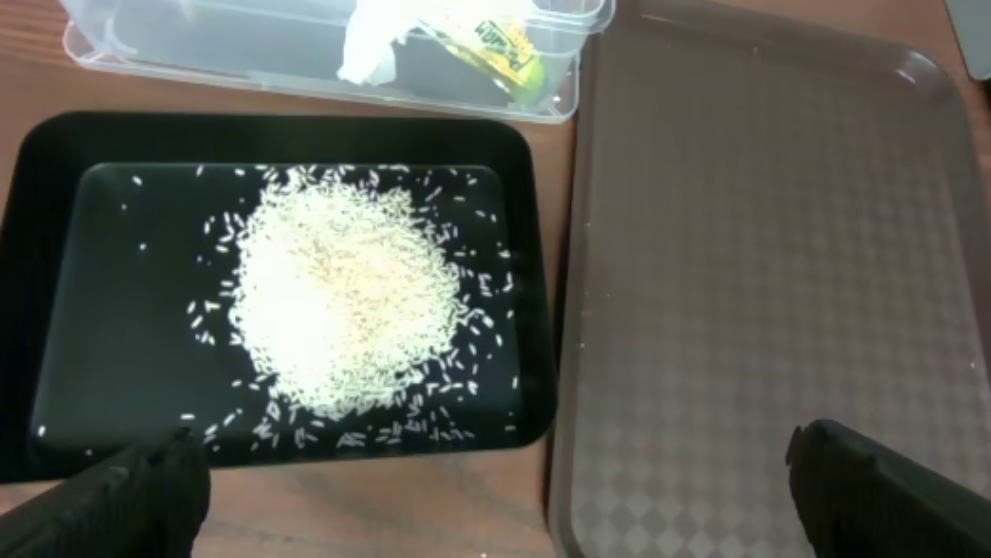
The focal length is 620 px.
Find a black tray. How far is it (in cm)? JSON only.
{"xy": [92, 363], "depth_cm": 31.4}
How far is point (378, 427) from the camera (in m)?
0.324
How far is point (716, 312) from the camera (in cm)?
38.1
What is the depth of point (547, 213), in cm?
39.0
